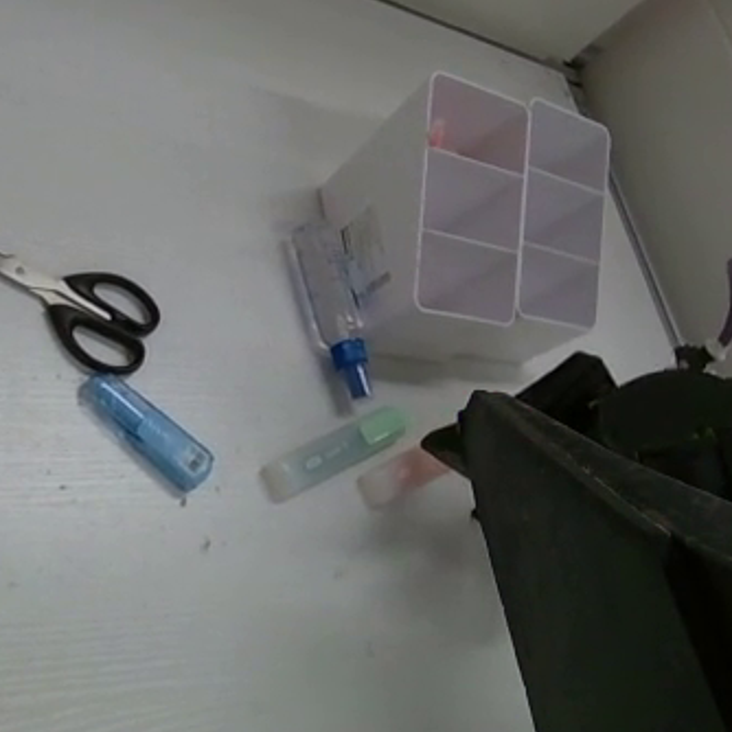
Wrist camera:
the blue tube near (183, 461) lateral side:
left
the scissors near (75, 307) L/R:
left
